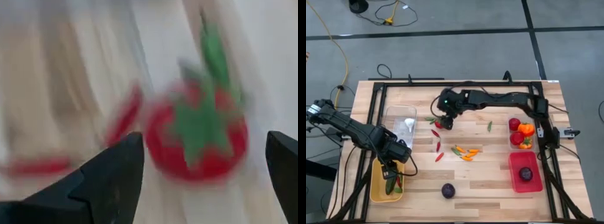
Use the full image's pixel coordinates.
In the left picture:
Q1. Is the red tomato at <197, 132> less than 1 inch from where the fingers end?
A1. No.

